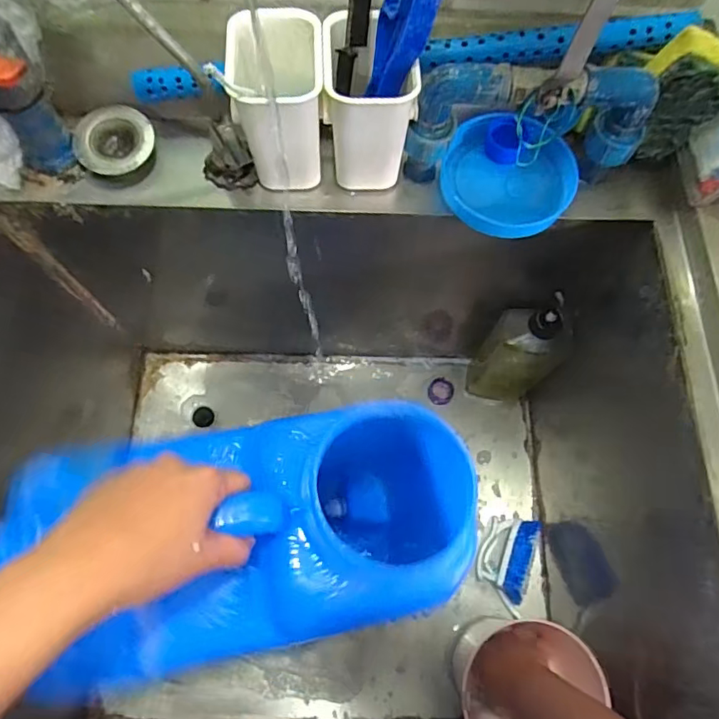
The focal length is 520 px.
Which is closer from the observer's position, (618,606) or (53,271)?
(53,271)

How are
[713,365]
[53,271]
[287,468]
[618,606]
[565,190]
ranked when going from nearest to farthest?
1. [287,468]
2. [713,365]
3. [565,190]
4. [53,271]
5. [618,606]

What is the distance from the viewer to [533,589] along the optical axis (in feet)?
2.429

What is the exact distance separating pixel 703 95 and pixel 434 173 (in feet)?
0.732

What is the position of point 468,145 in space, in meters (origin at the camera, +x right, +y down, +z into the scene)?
(0.105, -0.205, 0.499)

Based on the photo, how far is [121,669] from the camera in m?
0.337

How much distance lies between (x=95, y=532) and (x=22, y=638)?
0.167 ft

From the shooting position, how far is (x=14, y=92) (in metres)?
0.421

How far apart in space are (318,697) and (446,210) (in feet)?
2.111

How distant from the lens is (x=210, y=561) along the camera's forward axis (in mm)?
295

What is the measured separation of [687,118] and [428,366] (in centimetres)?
49.1

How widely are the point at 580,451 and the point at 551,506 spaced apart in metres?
0.117

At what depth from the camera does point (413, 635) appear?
71.3 cm

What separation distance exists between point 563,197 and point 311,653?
65.1 cm

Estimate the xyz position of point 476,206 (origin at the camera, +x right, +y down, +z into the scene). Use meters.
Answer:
(0.109, -0.143, 0.486)

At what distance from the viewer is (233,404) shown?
0.835 m

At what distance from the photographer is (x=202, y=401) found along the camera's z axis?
834 millimetres

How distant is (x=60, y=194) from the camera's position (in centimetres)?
48.4

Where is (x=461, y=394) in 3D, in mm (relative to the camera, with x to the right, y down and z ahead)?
(166, 57, 837)

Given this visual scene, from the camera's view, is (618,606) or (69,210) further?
(618,606)

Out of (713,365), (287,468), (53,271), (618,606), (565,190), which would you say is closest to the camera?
(287,468)

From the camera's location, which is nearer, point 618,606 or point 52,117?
point 52,117

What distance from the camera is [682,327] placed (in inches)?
17.53
